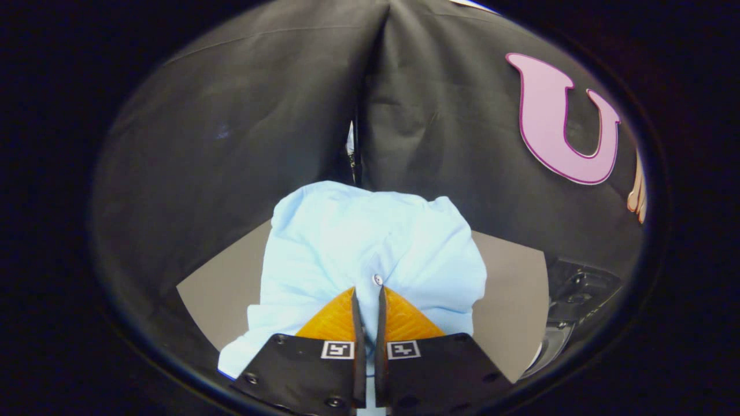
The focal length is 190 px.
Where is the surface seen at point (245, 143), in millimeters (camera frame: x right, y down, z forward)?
(-160, -102, 177)

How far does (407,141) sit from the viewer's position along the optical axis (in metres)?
0.369

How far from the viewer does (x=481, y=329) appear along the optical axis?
4.50 inches

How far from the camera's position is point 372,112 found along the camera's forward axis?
340mm

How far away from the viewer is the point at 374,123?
0.355 metres

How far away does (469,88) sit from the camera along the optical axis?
25.0 centimetres

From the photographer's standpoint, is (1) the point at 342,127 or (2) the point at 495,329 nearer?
(2) the point at 495,329

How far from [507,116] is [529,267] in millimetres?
310

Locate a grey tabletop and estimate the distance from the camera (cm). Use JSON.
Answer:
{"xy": [222, 289], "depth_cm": 13.7}

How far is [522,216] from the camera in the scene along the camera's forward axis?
34.9 centimetres

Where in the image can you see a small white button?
(378, 279)

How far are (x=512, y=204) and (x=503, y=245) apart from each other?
23.0 cm

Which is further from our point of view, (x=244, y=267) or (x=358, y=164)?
(x=358, y=164)

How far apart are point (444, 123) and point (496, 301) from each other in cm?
36.9

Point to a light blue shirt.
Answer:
[370,242]

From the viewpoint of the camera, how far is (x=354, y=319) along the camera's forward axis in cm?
9.1

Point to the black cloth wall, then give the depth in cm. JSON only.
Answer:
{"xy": [231, 132], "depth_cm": 15.5}

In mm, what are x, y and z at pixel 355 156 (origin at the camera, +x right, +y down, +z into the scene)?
(-43, -152, 403)

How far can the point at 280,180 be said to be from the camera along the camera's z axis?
0.243m

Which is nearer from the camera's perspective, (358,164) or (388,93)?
(388,93)

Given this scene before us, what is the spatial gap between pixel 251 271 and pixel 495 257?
0.273 metres
